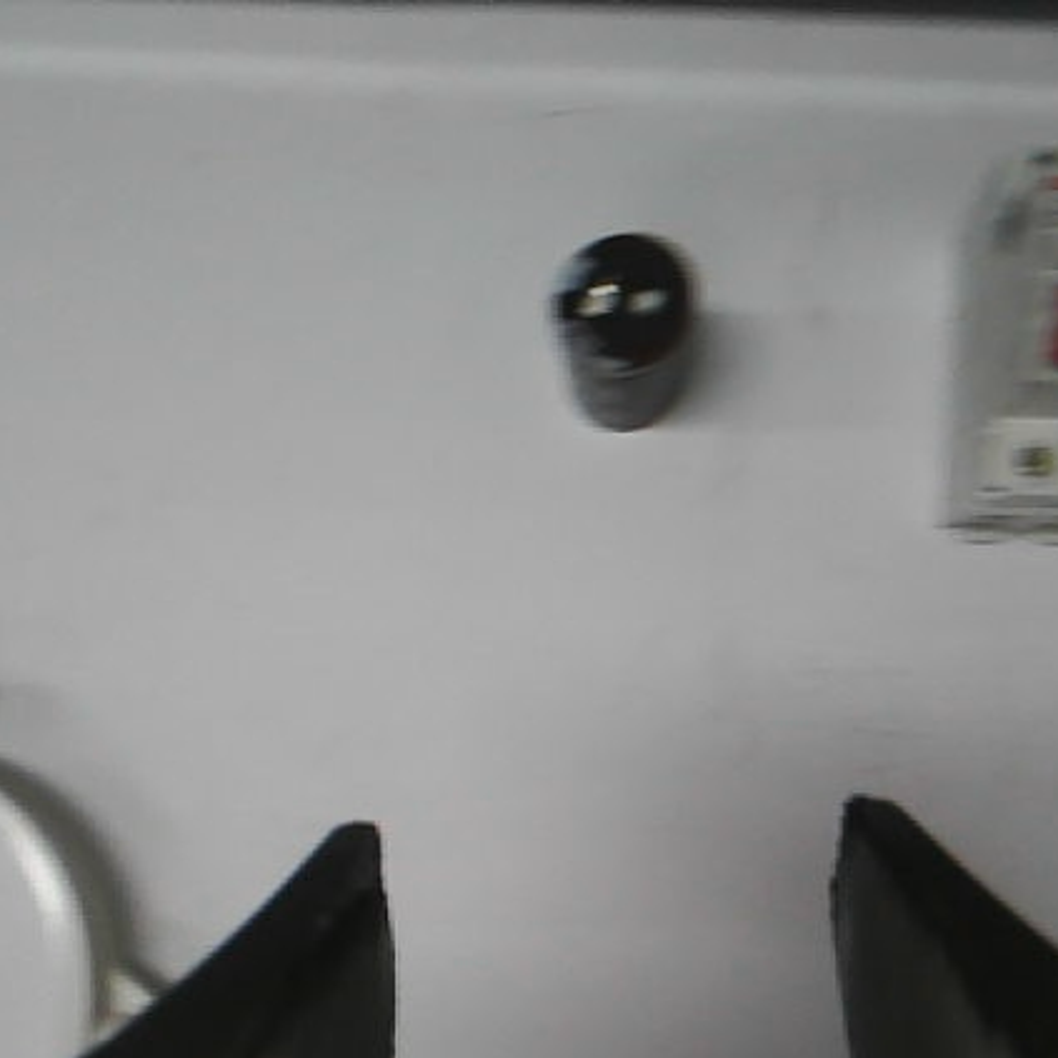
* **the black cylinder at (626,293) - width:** 2.8 cm.
